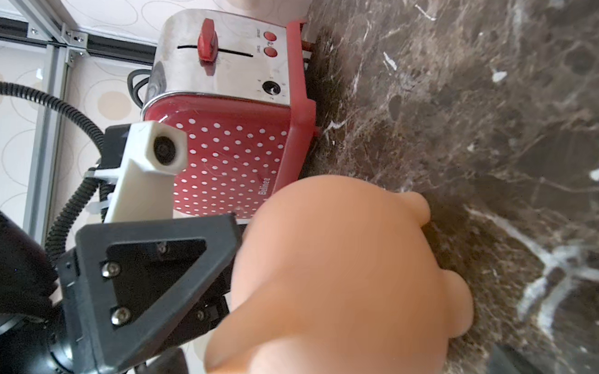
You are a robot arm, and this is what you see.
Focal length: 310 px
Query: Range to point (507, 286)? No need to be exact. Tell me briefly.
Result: The camera sees point (507, 286) at a depth of 0.12 m.
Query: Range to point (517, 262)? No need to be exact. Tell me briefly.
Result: The camera sees point (517, 262) at a depth of 0.11 m.
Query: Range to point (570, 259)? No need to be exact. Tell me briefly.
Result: The camera sees point (570, 259) at a depth of 0.09 m.
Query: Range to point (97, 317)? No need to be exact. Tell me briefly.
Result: The camera sees point (97, 317) at a depth of 0.15 m.
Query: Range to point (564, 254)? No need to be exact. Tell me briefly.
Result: The camera sees point (564, 254) at a depth of 0.09 m.
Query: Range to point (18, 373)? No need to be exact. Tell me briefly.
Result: The camera sees point (18, 373) at a depth of 0.22 m.
